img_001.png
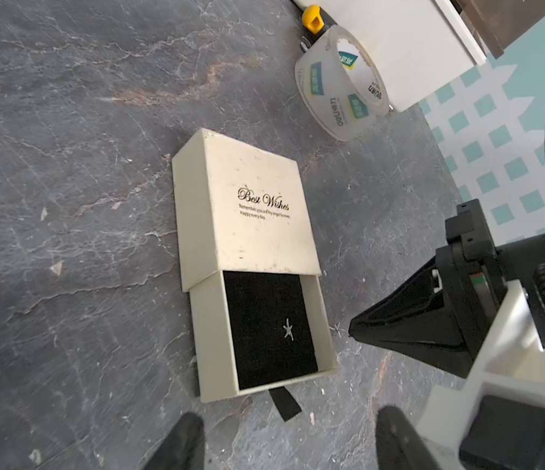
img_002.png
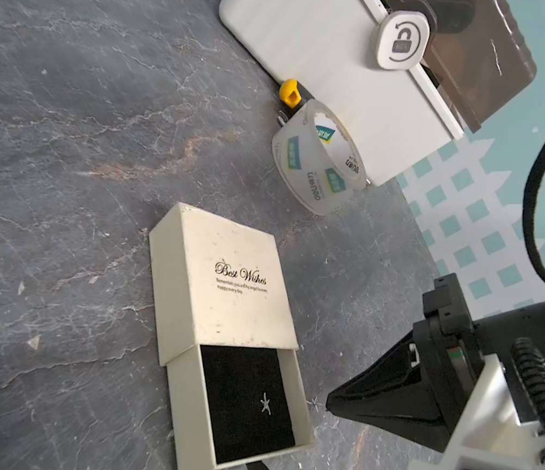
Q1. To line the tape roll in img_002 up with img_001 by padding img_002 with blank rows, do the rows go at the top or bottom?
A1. Bottom.

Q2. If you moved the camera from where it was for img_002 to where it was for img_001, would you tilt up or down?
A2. Down.

